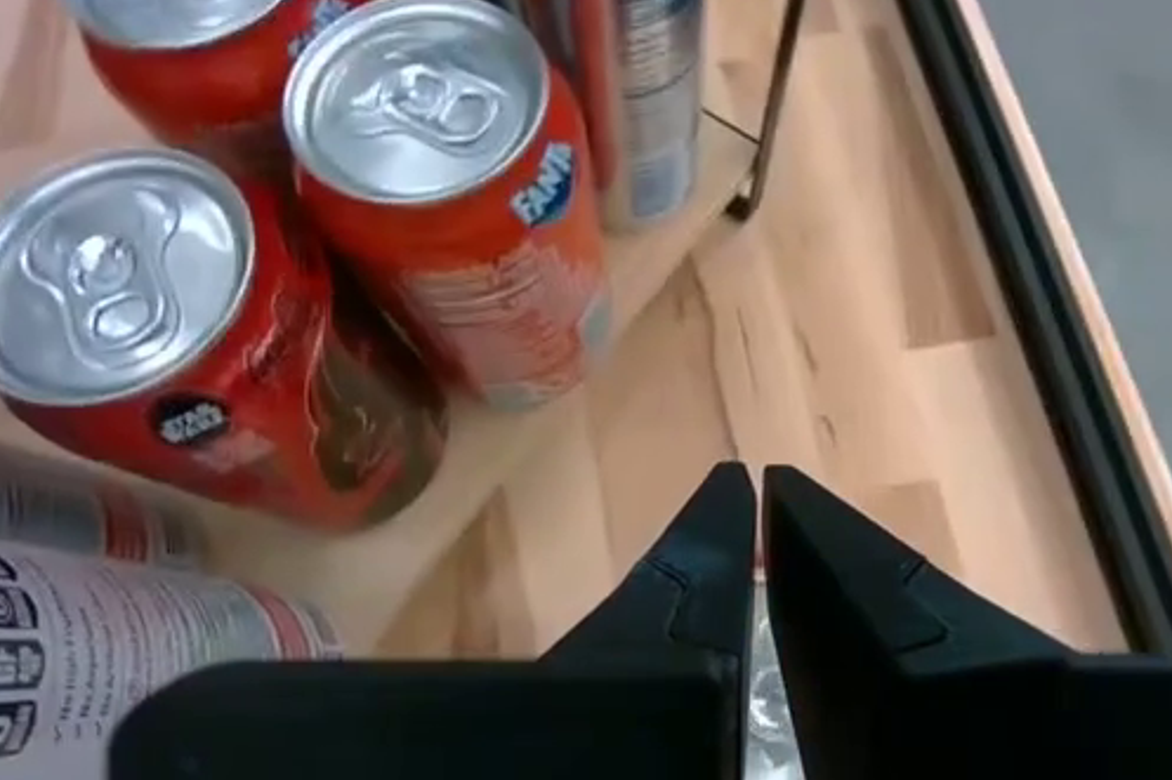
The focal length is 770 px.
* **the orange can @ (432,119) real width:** 59 millimeters
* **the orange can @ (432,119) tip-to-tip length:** 118 millimeters
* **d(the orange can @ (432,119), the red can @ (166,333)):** 65 millimeters
